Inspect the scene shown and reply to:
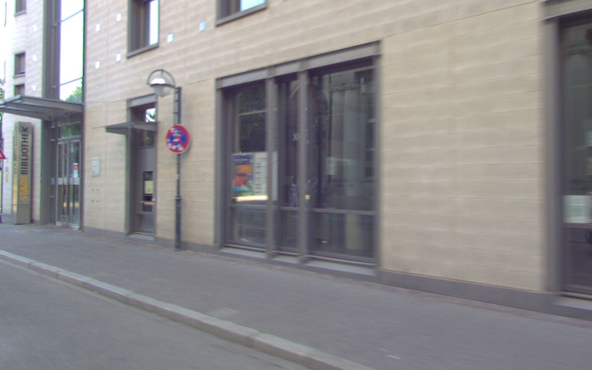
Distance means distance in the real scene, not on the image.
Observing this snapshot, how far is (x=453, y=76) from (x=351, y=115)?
354cm

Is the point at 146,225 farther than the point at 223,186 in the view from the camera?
Yes

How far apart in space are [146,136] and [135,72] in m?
1.57

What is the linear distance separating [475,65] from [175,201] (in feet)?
22.2

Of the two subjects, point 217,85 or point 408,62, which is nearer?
point 408,62

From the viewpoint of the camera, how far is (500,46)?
555 cm

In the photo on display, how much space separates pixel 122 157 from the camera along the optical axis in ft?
38.9

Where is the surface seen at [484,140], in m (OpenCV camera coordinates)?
(2.26, -0.52, 5.65)

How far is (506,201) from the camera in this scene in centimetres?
547

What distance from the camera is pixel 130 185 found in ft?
38.5

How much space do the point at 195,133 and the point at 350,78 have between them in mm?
3296

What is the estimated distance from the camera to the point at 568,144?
5.22 metres

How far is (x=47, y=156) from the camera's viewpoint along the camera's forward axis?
15.7 m

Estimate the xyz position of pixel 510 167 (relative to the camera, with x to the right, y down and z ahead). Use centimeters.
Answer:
(249, -19, 548)

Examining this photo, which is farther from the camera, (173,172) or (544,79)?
(173,172)

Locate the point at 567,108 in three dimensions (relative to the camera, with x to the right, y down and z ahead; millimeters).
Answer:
(3008, -826, 5194)

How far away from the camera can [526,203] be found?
5.31 meters

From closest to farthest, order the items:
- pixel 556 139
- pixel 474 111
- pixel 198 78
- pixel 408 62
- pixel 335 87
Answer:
pixel 556 139 → pixel 474 111 → pixel 408 62 → pixel 335 87 → pixel 198 78

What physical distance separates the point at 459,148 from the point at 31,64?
51.4 ft

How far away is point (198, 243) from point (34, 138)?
385 inches

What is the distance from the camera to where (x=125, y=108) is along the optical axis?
11.8m

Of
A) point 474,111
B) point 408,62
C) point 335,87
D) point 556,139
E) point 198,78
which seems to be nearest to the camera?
point 556,139

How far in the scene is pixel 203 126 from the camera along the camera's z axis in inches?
375
